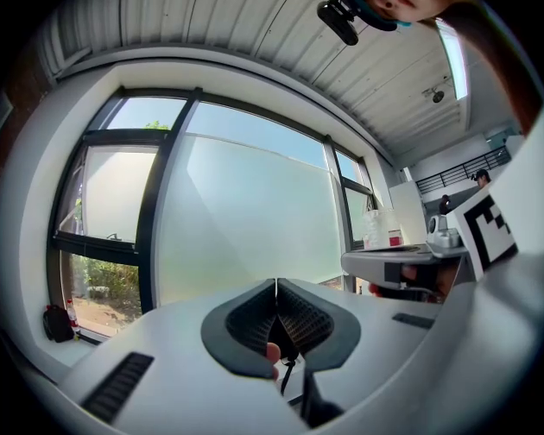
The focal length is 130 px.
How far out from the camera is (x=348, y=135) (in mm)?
1516

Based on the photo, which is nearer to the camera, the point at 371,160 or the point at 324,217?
the point at 324,217

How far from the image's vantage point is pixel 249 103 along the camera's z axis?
1116mm

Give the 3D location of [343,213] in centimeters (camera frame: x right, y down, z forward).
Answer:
(77.3, -4.0, 131.0)

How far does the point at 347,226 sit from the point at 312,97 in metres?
1.50

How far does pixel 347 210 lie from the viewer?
1.31m

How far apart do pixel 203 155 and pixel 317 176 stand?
1140 mm

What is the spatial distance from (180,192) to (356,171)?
245.6 cm

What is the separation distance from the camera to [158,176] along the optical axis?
0.61m

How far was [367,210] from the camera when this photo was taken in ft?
5.65

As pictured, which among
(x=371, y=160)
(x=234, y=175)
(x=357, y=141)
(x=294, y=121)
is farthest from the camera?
(x=371, y=160)

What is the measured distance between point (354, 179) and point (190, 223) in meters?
2.21

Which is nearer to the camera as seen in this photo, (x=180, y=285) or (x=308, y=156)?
(x=180, y=285)

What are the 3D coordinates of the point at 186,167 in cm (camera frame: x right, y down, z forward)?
(-60.8, -35.3, 80.0)

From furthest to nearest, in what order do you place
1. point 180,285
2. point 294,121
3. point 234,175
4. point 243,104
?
1. point 294,121
2. point 243,104
3. point 234,175
4. point 180,285

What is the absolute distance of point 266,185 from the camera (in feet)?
3.45

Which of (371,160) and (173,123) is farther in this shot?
(371,160)

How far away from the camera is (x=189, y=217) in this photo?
2.475ft

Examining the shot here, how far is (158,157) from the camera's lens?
0.62 m

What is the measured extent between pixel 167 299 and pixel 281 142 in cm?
162.3

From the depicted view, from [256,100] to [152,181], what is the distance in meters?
1.26

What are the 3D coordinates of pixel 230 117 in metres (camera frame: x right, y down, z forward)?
(-0.405, -0.982, 1.060)

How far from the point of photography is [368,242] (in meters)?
0.77
